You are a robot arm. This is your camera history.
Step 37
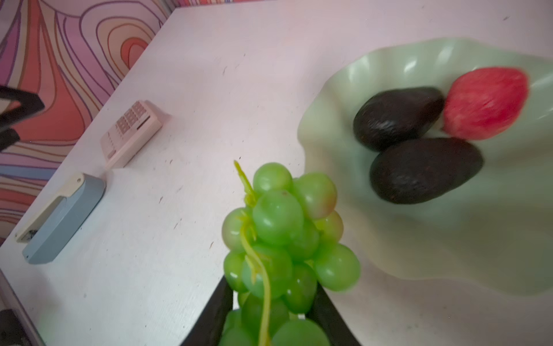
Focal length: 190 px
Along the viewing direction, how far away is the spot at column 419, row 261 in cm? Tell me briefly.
Close to 15.3 cm.
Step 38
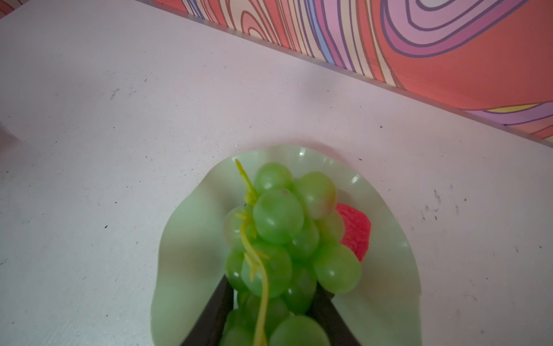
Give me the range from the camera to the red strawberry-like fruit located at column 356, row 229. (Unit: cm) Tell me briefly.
16.2 cm, roughly.
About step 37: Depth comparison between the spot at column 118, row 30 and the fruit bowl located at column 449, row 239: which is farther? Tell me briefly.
The spot at column 118, row 30, I'd say.
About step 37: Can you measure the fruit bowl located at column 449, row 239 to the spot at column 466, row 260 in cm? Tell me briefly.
It's about 2.7 cm.
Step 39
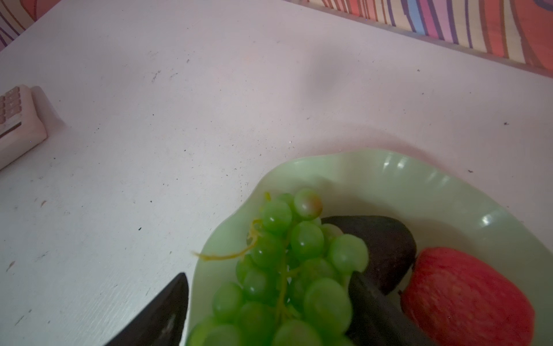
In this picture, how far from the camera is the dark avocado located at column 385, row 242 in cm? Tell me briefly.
13.3 cm, roughly.
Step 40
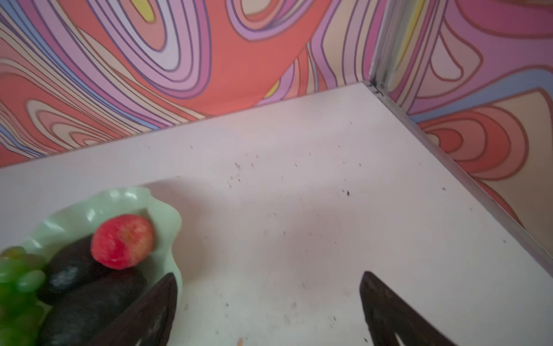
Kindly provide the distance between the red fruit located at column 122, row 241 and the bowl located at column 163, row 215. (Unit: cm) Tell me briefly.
4.5 cm
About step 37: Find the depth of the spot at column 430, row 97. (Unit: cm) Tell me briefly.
20.0 cm or so.
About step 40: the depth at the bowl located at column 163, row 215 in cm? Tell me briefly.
The bowl located at column 163, row 215 sits about 23.1 cm away.
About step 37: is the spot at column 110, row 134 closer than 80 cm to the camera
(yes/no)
Yes
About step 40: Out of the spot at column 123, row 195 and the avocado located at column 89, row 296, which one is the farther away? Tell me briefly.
The spot at column 123, row 195 is farther.
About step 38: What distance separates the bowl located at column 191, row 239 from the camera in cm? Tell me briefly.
19.1 cm.
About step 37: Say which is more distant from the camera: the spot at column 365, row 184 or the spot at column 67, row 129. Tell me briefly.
Probably the spot at column 67, row 129.
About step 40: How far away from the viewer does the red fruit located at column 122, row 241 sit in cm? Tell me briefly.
Looks like 21.2 cm.
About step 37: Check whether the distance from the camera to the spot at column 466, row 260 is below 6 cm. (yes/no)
No
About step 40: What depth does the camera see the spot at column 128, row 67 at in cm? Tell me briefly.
It's about 39.2 cm away.
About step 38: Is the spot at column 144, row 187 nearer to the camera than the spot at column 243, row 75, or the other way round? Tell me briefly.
Pretty sure it's the spot at column 144, row 187.
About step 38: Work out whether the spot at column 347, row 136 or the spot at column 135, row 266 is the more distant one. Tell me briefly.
That's the spot at column 347, row 136.
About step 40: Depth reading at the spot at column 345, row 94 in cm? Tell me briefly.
About 42.2 cm from the camera.
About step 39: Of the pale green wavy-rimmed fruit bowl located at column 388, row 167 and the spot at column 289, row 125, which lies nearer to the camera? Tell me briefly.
The pale green wavy-rimmed fruit bowl located at column 388, row 167 is closer.
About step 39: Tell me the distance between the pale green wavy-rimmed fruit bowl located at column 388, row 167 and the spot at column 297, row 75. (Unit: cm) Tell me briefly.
Around 17.3 cm, point to point.
